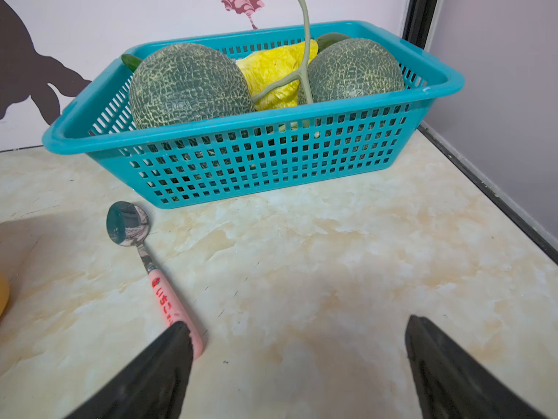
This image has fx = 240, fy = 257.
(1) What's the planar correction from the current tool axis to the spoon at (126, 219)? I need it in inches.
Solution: 6.9 in to the left and 1.6 in down.
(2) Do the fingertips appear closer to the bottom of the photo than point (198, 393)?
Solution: No.
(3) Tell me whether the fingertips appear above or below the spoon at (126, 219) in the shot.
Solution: Below.
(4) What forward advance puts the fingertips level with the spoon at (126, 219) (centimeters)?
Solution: 14.1 cm.
